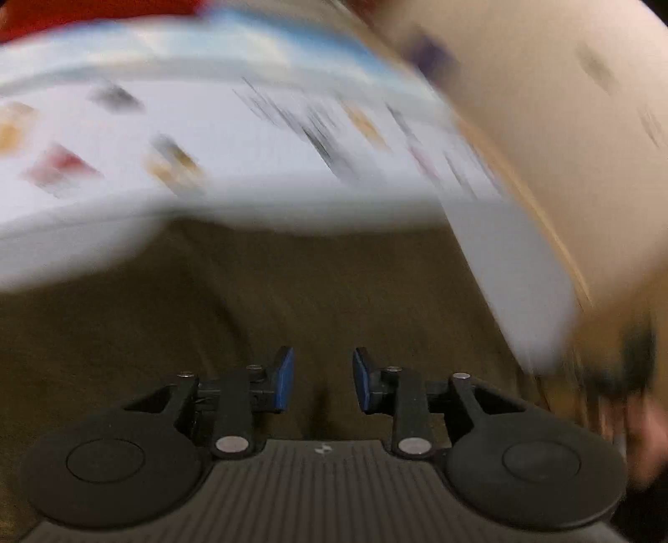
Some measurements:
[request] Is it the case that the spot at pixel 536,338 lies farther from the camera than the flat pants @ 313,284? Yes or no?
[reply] Yes.
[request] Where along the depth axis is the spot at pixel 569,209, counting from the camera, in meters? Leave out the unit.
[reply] 0.982
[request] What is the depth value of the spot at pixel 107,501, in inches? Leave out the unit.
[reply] 1.3
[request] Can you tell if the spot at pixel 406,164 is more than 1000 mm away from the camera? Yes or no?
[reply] No.
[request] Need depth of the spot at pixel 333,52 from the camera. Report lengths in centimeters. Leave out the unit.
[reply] 83.0
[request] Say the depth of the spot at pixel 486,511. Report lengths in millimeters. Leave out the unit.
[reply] 38
